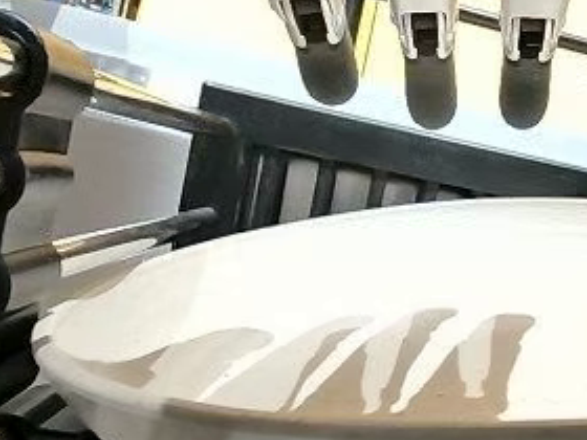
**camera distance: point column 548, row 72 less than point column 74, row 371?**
No

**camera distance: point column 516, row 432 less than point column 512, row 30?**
Yes

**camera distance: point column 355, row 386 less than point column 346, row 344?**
Yes

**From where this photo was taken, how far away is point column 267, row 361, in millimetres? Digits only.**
180

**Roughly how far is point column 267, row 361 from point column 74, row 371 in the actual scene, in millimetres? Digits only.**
73

